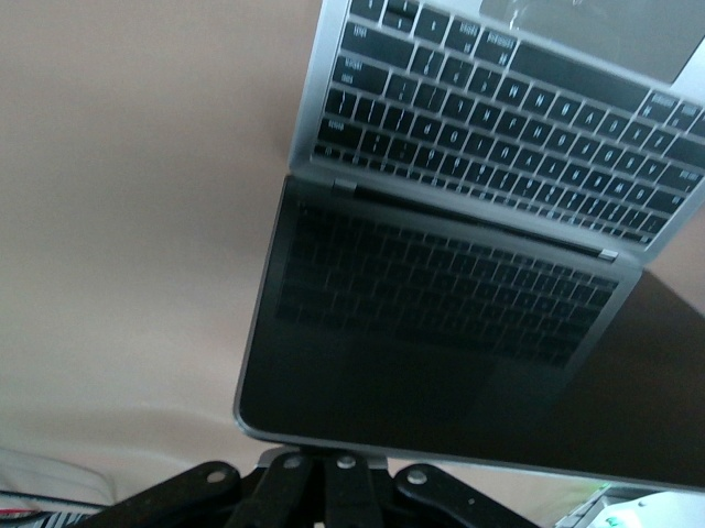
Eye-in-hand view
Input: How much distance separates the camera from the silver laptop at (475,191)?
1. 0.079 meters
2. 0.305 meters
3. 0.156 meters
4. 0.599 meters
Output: 2
